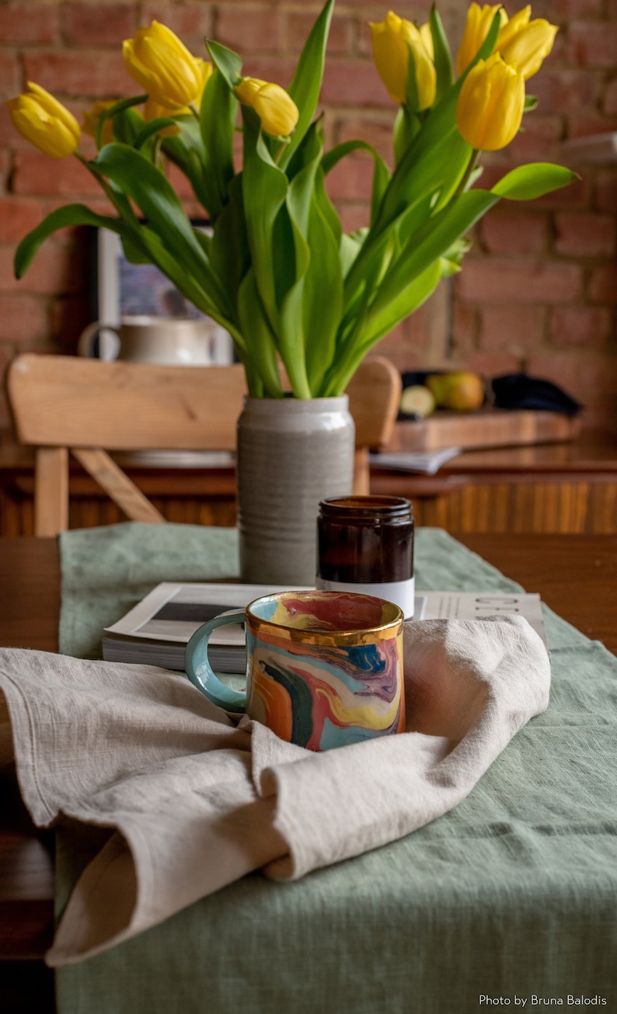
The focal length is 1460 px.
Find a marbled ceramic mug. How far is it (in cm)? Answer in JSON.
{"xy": [314, 666], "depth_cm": 82.2}
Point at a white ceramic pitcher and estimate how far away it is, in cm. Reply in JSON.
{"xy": [156, 341], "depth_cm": 185.7}
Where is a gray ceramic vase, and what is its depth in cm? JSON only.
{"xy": [288, 482], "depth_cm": 119.5}
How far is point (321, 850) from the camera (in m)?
0.74
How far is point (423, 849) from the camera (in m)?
0.77
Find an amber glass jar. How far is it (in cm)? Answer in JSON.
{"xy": [367, 547], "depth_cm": 107.0}
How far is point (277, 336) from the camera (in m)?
1.19
